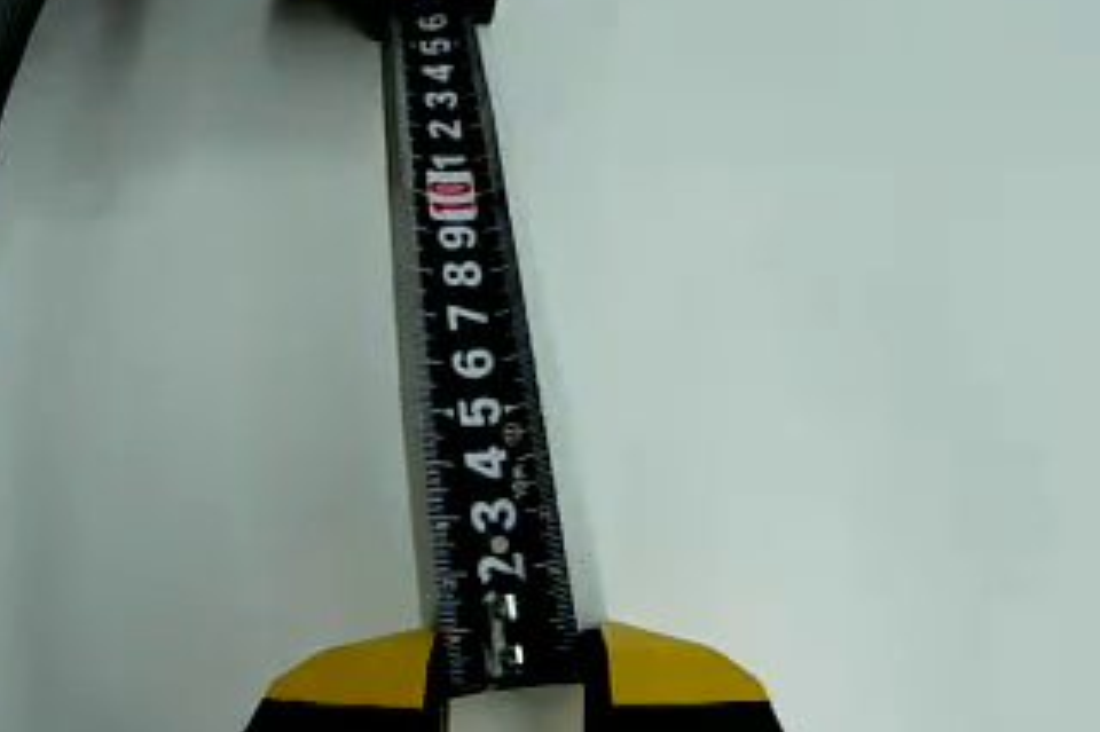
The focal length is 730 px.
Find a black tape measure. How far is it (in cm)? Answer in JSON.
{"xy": [503, 613], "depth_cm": 10.6}
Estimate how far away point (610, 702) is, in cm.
8.2
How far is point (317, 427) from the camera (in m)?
0.145
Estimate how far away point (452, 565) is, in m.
0.112
